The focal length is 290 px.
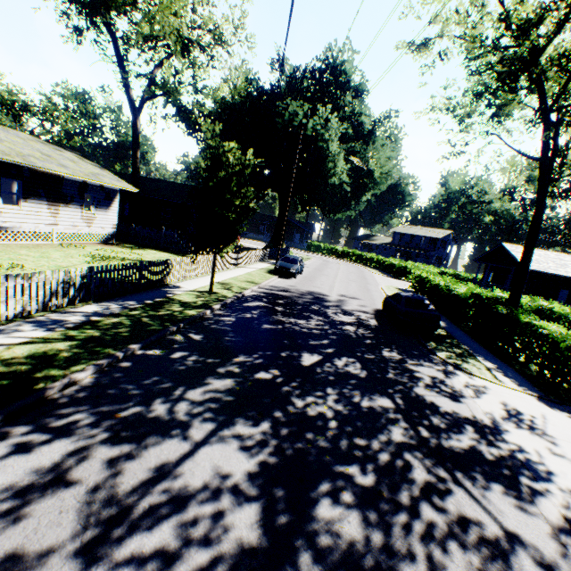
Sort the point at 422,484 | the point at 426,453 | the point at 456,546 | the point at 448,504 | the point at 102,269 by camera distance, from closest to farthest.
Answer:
the point at 456,546
the point at 448,504
the point at 422,484
the point at 426,453
the point at 102,269

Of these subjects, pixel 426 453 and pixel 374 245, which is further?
pixel 374 245

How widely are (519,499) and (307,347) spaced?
6075mm

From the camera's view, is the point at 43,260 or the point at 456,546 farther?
the point at 43,260

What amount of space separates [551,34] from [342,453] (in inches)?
875

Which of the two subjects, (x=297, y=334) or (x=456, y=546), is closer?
(x=456, y=546)

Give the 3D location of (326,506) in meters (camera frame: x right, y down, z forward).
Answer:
(0.60, 3.21, 4.15)

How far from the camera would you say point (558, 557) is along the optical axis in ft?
13.3

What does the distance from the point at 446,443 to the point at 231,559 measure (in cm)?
493

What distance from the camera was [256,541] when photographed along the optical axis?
3521 mm

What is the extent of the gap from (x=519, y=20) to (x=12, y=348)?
2440 centimetres

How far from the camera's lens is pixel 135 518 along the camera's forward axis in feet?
11.5

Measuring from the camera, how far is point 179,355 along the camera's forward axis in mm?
7648

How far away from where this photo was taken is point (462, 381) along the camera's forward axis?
9.46m

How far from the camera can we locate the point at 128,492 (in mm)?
3805

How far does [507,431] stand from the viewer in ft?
22.9

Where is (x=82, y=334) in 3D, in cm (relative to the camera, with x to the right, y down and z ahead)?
(-537, 129, 755)

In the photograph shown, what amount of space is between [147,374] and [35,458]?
2553 mm

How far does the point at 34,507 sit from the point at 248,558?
2641 millimetres

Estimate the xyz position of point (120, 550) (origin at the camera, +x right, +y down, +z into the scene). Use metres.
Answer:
(-1.82, 2.94, 3.16)

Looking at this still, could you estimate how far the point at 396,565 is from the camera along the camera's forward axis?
140 inches

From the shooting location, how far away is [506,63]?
14672mm

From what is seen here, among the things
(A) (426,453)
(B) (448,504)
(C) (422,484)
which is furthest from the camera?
(A) (426,453)
